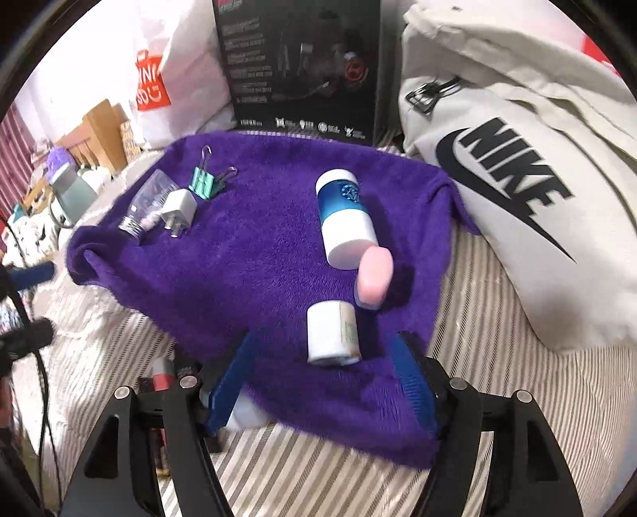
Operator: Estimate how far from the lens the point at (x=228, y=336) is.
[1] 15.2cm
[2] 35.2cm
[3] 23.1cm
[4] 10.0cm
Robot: 1
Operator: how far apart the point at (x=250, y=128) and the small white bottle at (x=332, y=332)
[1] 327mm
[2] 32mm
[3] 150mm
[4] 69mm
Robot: 1
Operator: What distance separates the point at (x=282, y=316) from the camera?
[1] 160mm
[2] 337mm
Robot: 1
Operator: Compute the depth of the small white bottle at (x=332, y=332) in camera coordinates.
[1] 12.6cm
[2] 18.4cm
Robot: 1
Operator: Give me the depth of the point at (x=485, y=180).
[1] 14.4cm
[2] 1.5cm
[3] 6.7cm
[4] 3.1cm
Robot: 1
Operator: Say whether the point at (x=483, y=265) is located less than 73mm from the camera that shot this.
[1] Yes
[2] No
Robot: 2
